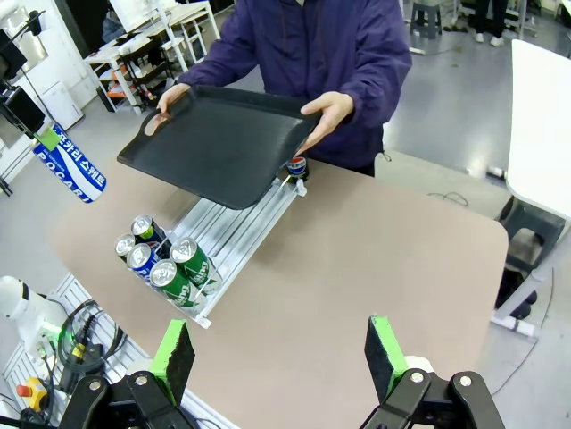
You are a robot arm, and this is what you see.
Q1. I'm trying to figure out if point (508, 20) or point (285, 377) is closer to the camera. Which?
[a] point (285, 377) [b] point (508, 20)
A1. a

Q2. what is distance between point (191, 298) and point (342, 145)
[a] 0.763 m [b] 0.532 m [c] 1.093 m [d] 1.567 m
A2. b

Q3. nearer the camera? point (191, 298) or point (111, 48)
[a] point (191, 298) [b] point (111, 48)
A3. a

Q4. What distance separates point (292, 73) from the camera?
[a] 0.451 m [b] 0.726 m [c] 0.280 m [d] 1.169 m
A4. b

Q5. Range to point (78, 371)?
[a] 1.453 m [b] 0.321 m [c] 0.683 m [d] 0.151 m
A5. c

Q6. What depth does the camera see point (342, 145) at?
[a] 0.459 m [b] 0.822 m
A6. b

